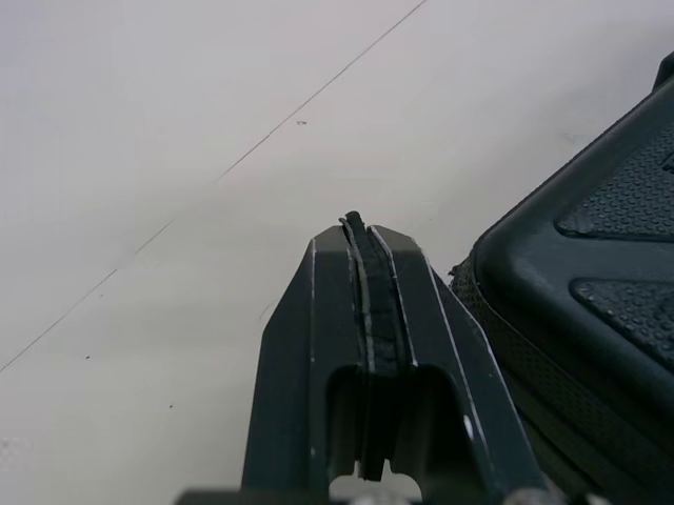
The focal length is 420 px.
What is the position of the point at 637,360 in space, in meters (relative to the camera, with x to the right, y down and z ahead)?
(0.051, 0.018, 0.068)

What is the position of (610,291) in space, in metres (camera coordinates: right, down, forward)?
(0.050, 0.008, 0.075)

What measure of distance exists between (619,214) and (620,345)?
31 mm

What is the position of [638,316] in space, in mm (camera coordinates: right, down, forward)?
(53, 11, 72)

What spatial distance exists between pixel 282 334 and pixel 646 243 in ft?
0.24

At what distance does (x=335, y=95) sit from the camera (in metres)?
0.23

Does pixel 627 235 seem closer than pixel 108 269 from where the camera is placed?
Yes

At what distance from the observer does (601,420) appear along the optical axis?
2.95 inches

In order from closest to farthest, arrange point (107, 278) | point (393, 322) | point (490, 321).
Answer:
point (393, 322) < point (490, 321) < point (107, 278)

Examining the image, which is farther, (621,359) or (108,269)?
(108,269)

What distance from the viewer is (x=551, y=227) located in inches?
3.37

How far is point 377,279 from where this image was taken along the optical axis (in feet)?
0.23

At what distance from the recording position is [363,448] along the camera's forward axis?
0.06 m

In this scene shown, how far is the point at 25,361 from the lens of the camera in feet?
0.52

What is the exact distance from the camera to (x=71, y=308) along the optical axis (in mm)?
169

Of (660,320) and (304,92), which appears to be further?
(304,92)

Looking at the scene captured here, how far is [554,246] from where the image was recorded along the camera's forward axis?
8.3cm

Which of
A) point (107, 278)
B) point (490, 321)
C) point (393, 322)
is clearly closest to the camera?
point (393, 322)

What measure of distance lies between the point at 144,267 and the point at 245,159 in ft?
0.23

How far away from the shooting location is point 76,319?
16.5 centimetres

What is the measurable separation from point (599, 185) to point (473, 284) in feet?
0.12

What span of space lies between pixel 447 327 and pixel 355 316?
0.54 inches

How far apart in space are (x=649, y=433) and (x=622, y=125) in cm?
7.6
